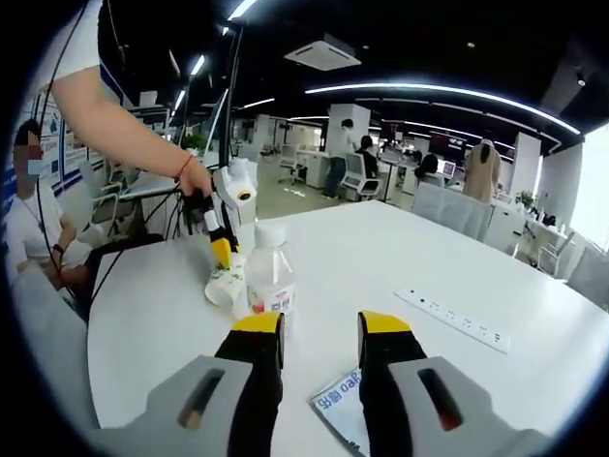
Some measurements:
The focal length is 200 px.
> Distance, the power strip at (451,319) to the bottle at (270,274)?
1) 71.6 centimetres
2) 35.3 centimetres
2
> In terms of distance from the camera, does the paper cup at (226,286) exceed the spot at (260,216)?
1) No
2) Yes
1
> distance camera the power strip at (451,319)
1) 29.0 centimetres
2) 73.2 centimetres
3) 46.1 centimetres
1
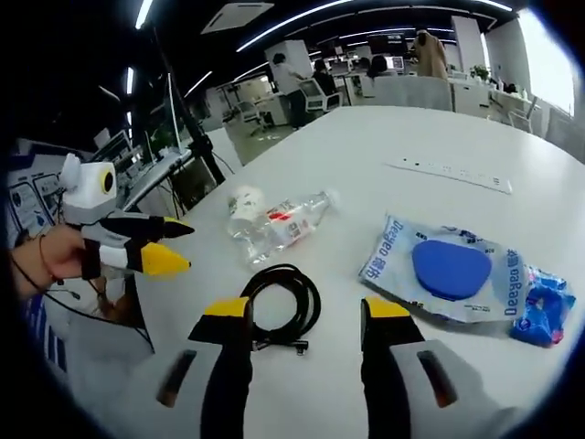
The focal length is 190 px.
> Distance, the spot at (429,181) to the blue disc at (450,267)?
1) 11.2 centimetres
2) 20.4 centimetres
2
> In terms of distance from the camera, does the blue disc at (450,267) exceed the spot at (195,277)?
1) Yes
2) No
2
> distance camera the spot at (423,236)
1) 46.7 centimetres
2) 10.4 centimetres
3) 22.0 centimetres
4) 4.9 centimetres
3
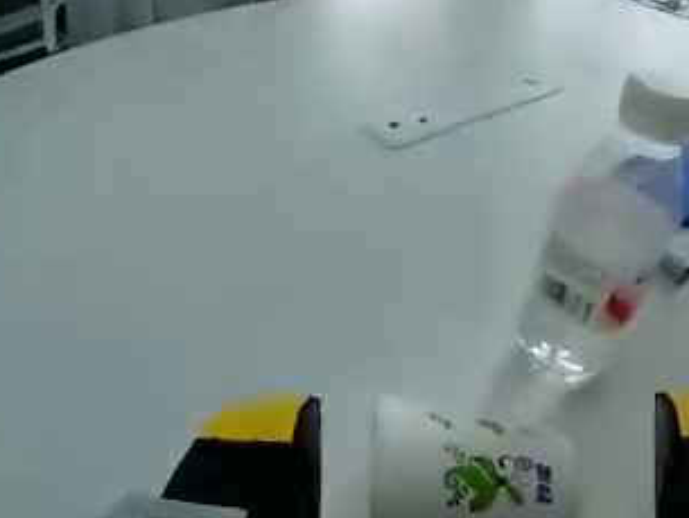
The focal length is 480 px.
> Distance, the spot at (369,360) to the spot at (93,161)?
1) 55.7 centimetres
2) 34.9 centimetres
2
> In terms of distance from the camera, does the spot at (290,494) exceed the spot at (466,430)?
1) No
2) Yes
1
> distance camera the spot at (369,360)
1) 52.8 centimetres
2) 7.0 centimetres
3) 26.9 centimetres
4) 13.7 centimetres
3
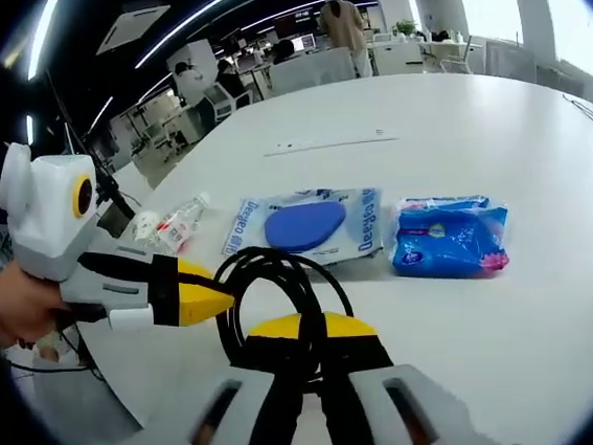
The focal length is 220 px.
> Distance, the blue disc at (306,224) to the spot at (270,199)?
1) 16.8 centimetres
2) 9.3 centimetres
2
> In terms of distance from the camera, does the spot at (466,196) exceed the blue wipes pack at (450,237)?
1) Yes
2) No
1
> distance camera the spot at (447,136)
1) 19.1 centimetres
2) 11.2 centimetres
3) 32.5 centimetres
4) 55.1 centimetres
3
